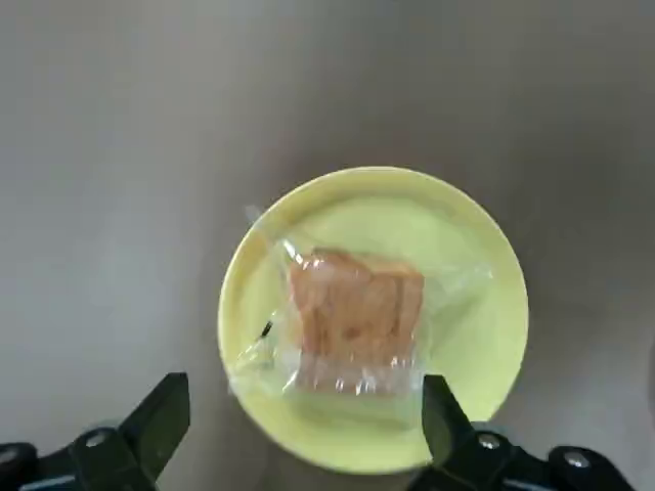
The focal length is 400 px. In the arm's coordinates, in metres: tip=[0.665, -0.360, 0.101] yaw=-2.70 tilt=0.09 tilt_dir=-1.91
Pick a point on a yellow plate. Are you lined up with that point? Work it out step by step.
Yellow plate: pixel (403, 209)
Going straight down, the gripper lands at: (308, 330)
Offset right in the picture ≈ 0.059 m
Offset up in the picture ≈ 0.072 m
Picture right, in the arm's axes = (cos(yaw), sin(yaw)) = (cos(-2.70), sin(-2.70)) = (-0.904, -0.427)
Picture up, in the arm's axes = (-sin(yaw), cos(yaw)) = (0.427, -0.904)
Move = offset right × picture right + offset up × picture up = 0.059 × (-0.904, -0.427) + 0.072 × (0.427, -0.904) = (-0.023, -0.090) m
Target = tip + move = (0.665, -0.360) + (-0.023, -0.090) = (0.642, -0.450) m
Length of the move = √((-0.023)² + (-0.090)²) = 0.093 m
Lined up (within 0.02 m)? 0.093 ≥ 0.02, so no
